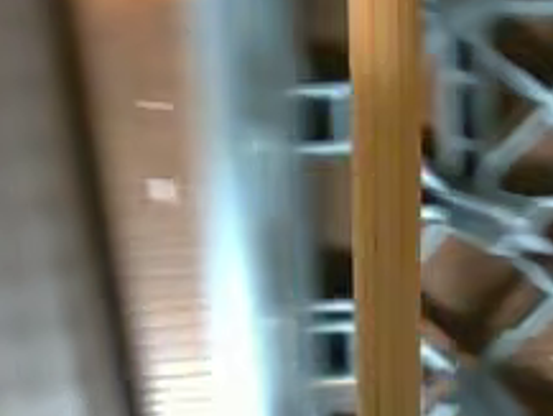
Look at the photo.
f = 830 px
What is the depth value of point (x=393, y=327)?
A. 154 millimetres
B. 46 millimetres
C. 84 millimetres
C

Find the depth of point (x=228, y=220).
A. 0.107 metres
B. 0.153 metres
B

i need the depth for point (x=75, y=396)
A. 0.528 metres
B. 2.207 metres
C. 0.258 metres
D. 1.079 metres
C

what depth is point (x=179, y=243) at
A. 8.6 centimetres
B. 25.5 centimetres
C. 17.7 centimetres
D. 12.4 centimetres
B

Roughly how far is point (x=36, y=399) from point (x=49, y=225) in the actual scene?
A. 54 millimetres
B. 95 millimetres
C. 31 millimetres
A

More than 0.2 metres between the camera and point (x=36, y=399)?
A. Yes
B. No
A

